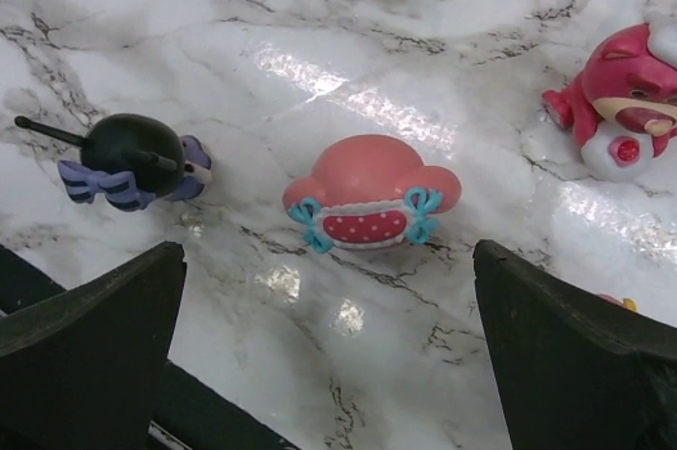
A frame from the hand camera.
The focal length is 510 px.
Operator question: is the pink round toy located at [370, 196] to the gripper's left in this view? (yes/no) No.
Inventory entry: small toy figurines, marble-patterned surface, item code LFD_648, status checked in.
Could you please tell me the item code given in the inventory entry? The item code is LFD_648.
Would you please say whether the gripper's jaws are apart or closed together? Apart, with a gap between
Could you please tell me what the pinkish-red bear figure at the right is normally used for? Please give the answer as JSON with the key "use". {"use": "display, collecting or play"}
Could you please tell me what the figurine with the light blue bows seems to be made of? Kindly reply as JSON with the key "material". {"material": "plastic or vinyl"}
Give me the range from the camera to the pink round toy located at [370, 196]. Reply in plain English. Its depth is about 15.2 cm.
